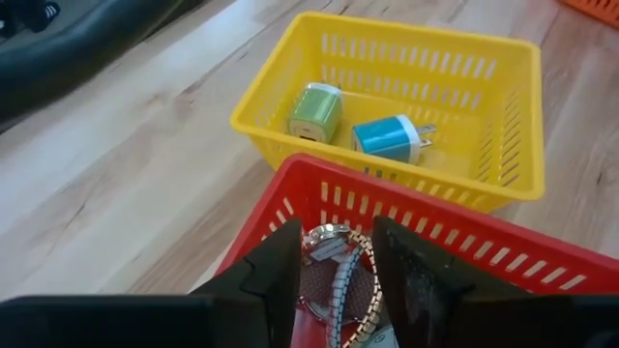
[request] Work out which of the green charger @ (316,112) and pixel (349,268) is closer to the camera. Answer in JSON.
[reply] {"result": "pixel (349,268)"}
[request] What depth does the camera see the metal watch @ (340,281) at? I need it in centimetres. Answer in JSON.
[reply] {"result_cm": 13.8}
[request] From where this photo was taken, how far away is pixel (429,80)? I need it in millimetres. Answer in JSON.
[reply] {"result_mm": 220}
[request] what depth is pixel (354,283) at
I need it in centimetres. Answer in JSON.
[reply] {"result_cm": 14.2}
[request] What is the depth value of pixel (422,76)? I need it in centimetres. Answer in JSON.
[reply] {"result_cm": 22.1}
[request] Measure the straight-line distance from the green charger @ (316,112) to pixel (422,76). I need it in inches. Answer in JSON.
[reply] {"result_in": 3.3}
